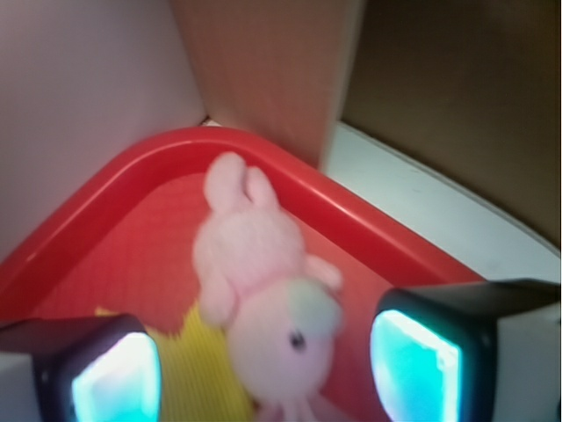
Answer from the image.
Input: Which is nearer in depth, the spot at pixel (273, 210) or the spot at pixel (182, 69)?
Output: The spot at pixel (273, 210) is nearer.
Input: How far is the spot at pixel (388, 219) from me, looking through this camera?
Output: The camera is 11.8 cm from the spot at pixel (388, 219).
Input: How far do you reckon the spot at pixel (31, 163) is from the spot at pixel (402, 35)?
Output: That's roughly 15.6 cm.
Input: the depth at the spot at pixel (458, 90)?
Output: About 10.8 cm.
